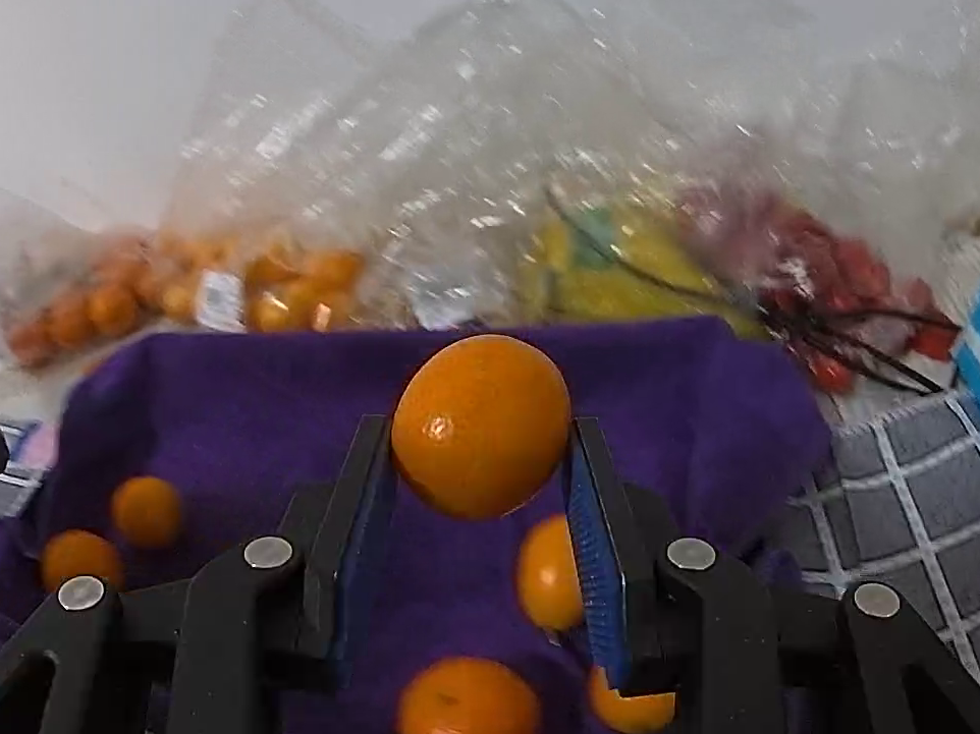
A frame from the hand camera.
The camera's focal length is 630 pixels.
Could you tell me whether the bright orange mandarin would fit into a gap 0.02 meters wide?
Nope.
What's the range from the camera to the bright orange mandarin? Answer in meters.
0.106
